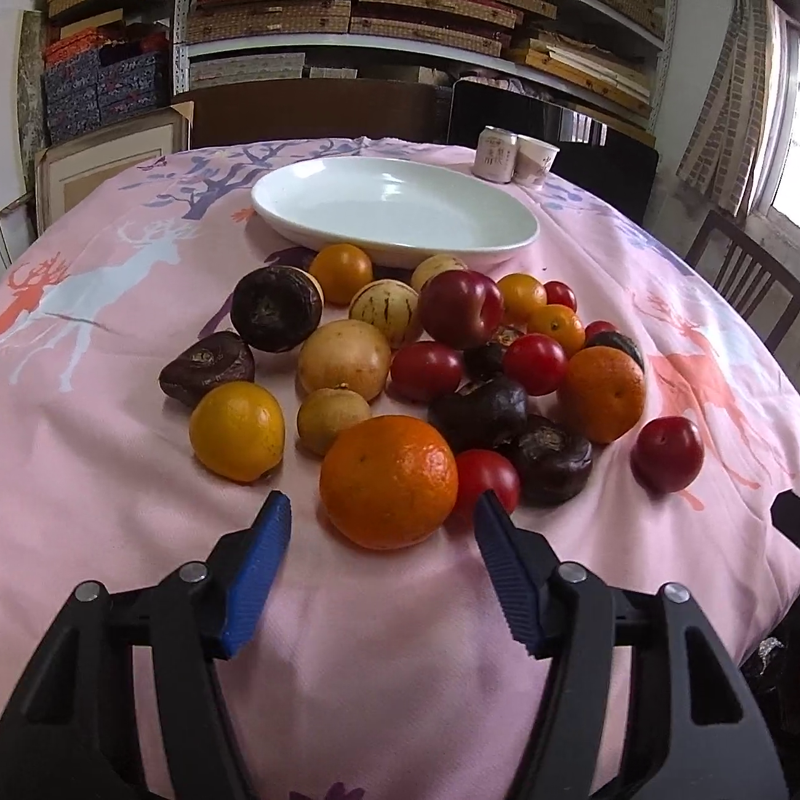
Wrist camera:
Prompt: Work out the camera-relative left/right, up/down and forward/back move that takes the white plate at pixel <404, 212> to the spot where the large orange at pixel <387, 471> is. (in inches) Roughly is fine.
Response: Left: 1 in, then down: 8 in, then back: 9 in

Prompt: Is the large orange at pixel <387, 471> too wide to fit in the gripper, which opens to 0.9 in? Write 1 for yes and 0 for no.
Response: 1

